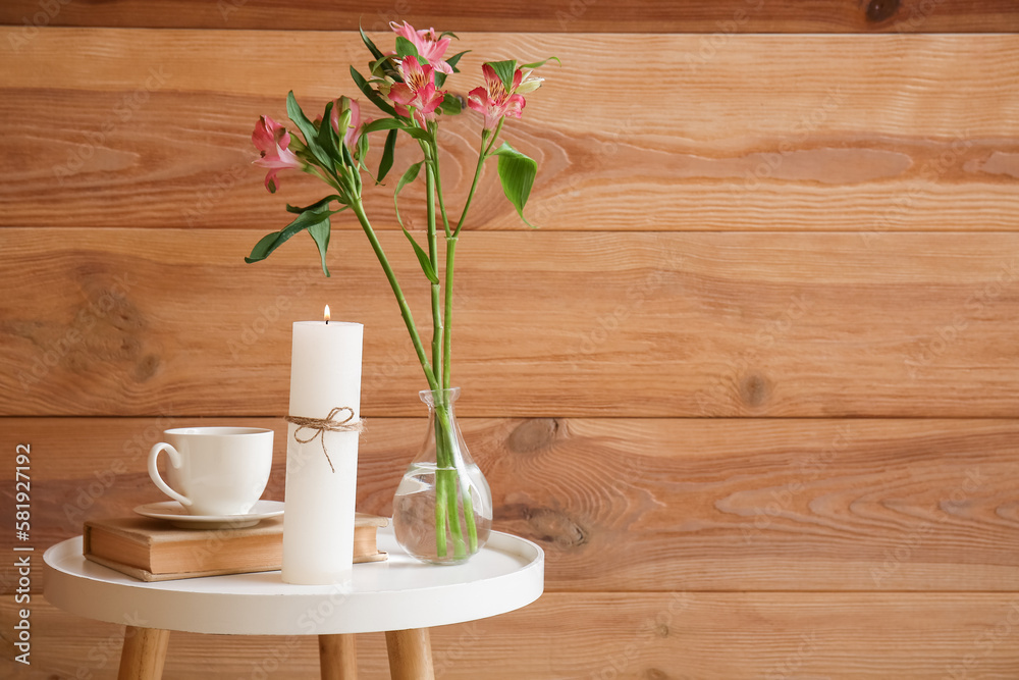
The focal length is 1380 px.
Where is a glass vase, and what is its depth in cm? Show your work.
Location: (441, 491)
Edges: (441, 563), (443, 389)
Size in the image = sqrt((443 - 441)^2 + (563 - 389)^2) = 174 px
Physical size ≈ 16.2 cm
Distance = focal length * physical size / size in the image = 1380 * 16.2 / 174 = 128.5 cm
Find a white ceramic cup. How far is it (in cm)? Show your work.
Location: (214, 468)
Edges: (149, 470), (271, 466)
Size in the image = sqrt((271 - 149)^2 + (470 - 466)^2) = 122 px
Physical size ≈ 10.9 cm
Distance = focal length * physical size / size in the image = 1380 * 10.9 / 122 = 123.3 cm
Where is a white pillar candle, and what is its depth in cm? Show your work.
Location: (311, 464)
Edges: (315, 584), (327, 323)
Size in the image = sqrt((327 - 315)^2 + (584 - 323)^2) = 261 px
Physical size ≈ 22.3 cm
Distance = focal length * physical size / size in the image = 1380 * 22.3 / 261 = 117.9 cm
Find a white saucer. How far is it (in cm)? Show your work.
Location: (210, 520)
Edges: (135, 511), (281, 514)
Size in the image = sqrt((281 - 135)^2 + (514 - 511)^2) = 146 px
Physical size ≈ 13.2 cm
Distance = focal length * physical size / size in the image = 1380 * 13.2 / 146 = 124.8 cm
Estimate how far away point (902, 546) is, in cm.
167.8
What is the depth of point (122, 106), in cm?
163.4
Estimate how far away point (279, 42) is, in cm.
164.7
